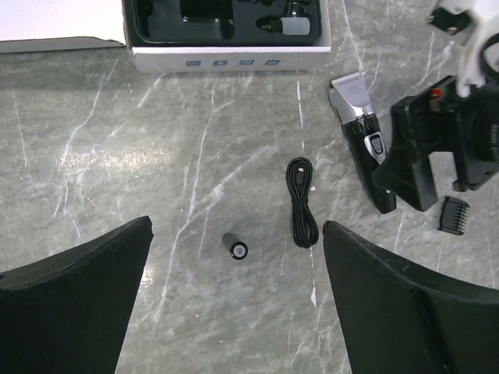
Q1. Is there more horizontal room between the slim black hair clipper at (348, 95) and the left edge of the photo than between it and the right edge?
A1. yes

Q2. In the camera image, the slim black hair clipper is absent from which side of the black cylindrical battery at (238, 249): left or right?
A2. left

